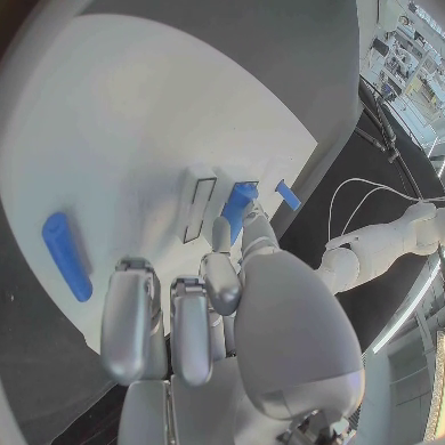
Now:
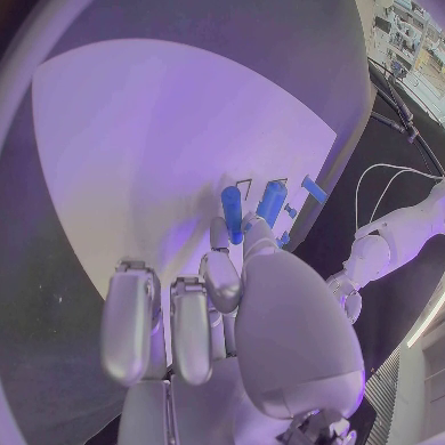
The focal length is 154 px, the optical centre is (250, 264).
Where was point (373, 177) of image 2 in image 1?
[349, 190]
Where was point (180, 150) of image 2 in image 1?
[134, 138]
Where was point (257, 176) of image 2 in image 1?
[224, 175]
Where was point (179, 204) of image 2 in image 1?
[132, 200]
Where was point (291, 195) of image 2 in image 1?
[263, 199]
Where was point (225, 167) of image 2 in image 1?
[187, 162]
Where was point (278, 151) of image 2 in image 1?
[252, 151]
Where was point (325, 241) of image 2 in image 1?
[296, 247]
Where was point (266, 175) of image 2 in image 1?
[234, 175]
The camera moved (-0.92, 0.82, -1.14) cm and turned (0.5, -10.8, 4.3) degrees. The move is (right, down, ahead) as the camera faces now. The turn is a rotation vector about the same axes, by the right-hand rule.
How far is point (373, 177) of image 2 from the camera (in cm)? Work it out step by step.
Match in image 1: (349, 190)
Lens distortion: too large to triangulate
Depth by eye ≈ 47.9 cm
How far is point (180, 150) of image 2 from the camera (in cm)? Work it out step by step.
Match in image 1: (134, 138)
Lens distortion: too large to triangulate
Depth by eye ≈ 7.5 cm
